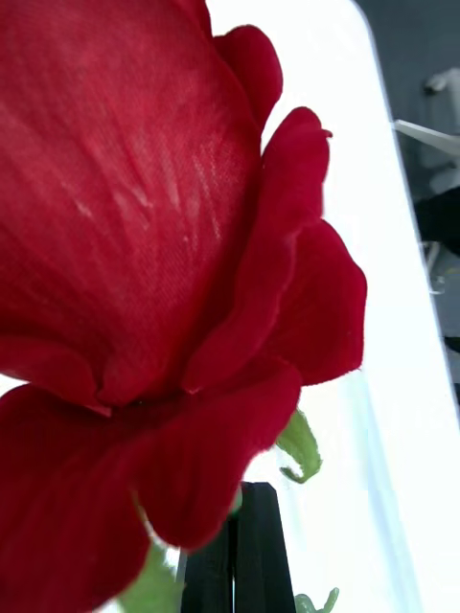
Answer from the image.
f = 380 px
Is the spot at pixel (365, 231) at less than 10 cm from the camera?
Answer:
no
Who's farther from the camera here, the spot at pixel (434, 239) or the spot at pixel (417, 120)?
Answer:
the spot at pixel (417, 120)
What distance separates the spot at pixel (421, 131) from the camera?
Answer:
118.9 cm
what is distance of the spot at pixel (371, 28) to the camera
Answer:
132.3 cm
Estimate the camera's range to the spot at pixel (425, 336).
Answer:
35.5 cm
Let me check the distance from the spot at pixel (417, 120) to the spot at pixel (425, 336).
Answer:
130.3 cm
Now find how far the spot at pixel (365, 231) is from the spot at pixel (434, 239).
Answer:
98.5 cm
